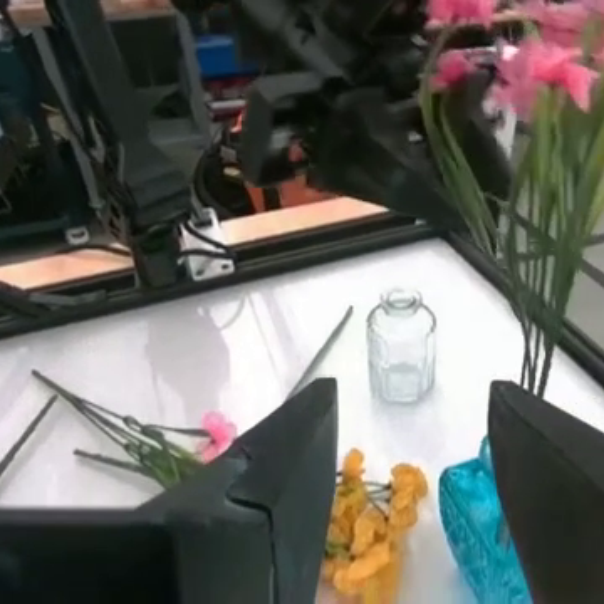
gripper advance to level with the pink blossom at (218, 426): 22.6 cm
L/R of the pink blossom at (218, 426) w.r.t. gripper: Left
